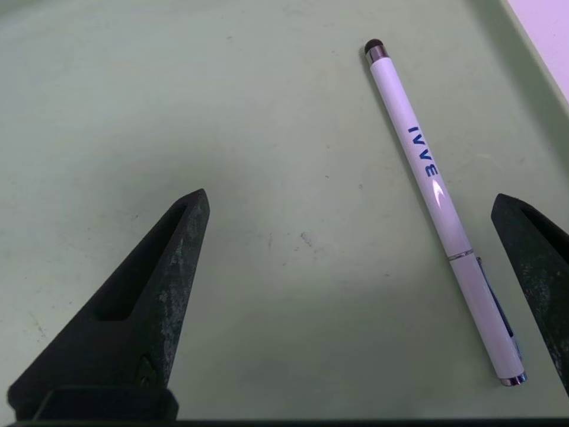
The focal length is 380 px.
Q1. Which is the closer of the two, the spot at pixel (131, 406) or the slim white pen near (439, 196)?
a) the slim white pen near (439, 196) b) the spot at pixel (131, 406)
A1. b)

Q2. Which is the closer of the two, the green tray near (119, 89) or the spot at pixel (234, 392)?
a) the green tray near (119, 89) b) the spot at pixel (234, 392)
A2. b)

Q3. Which is the closer of the two, the spot at pixel (436, 214) or the spot at pixel (267, 69)?
a) the spot at pixel (267, 69) b) the spot at pixel (436, 214)
A3. b)

Q4. How far is the spot at pixel (246, 210) from me, looking through this camera?
a) 9 cm b) 16 cm c) 28 cm
A4. b)

Q5. what depth is the spot at pixel (61, 222) at
a) 10 cm b) 17 cm c) 6 cm
A5. b)

Q6. How much distance separates the camera from the spot at pixel (278, 34)?
a) 5 cm b) 9 cm c) 31 cm d) 17 cm
A6. d)

